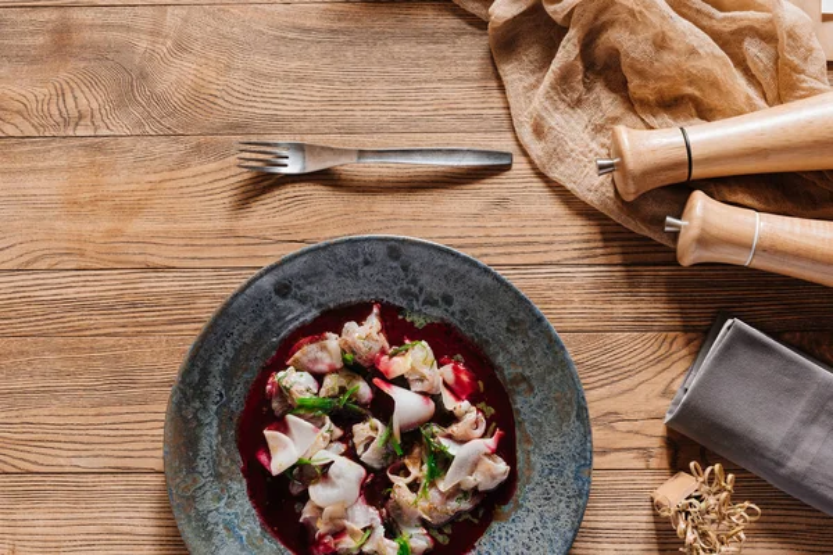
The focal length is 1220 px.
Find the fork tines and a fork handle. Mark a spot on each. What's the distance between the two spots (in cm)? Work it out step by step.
Fork tines: at (263, 157), depth ≈ 89.6 cm
Fork handle: at (436, 157), depth ≈ 88.4 cm
Difference in the image plane ≈ 12.7 cm
Depth difference = 89.6 − 88.4 = 1.2 cm
Distance = √(difference in the image plane² + depth difference²) = √(12.7² + 1.2²) = 12.8 cm
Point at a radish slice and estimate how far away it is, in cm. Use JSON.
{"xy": [468, 459], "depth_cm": 83.6}
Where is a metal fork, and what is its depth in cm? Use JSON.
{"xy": [356, 156], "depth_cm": 88.6}
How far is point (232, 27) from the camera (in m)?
0.913
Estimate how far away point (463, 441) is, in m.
0.844
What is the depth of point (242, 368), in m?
0.859
